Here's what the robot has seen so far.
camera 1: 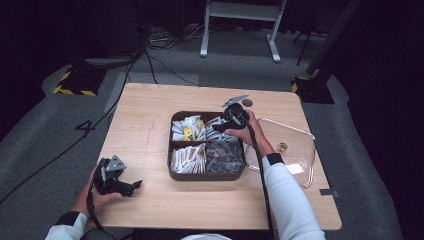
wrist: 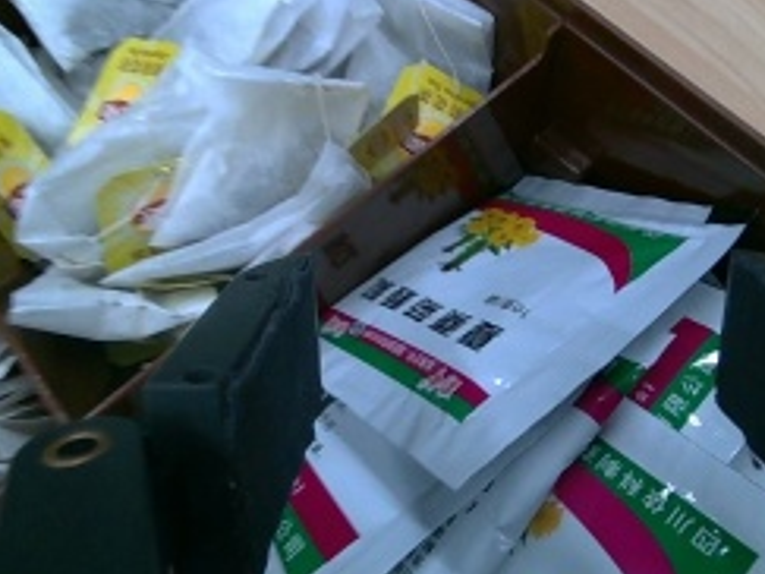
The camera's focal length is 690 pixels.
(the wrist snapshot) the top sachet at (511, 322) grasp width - 0.077 metres
